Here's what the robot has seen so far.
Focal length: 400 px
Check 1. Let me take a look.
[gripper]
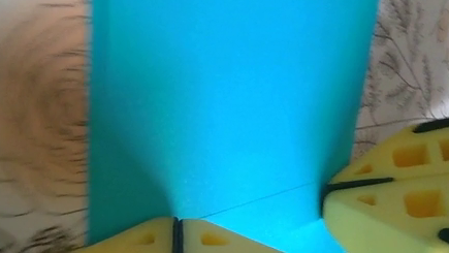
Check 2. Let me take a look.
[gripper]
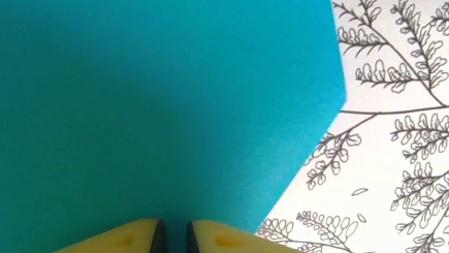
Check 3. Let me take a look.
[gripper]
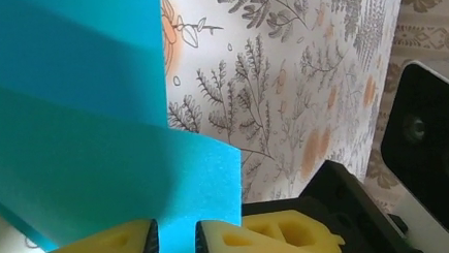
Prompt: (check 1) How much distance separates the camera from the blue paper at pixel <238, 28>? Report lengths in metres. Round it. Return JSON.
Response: {"value_m": 0.10}

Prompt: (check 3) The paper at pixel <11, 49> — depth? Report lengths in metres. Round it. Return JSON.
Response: {"value_m": 0.08}

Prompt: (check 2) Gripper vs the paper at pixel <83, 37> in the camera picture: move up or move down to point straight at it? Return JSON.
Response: {"value": "up"}

